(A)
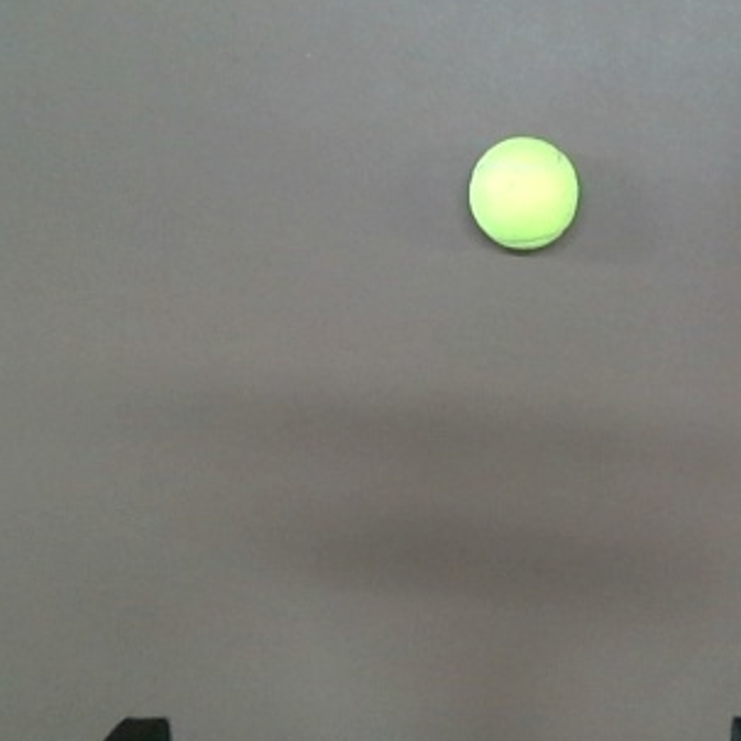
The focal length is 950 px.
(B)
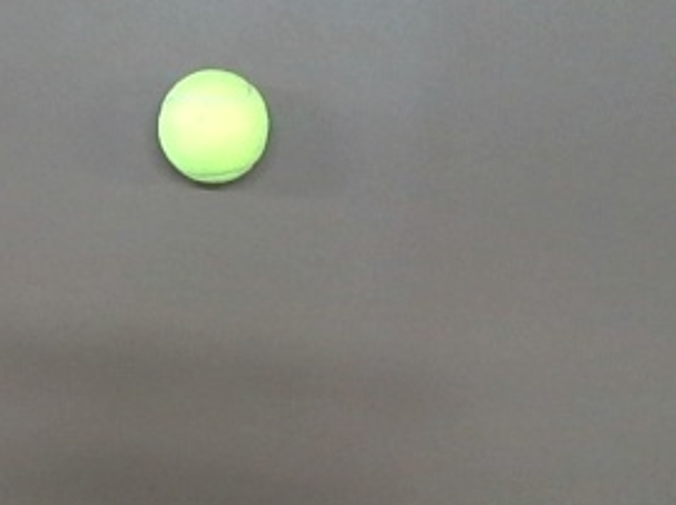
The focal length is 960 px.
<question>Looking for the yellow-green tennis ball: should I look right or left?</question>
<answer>left</answer>
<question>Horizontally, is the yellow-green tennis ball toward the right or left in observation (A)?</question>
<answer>right</answer>
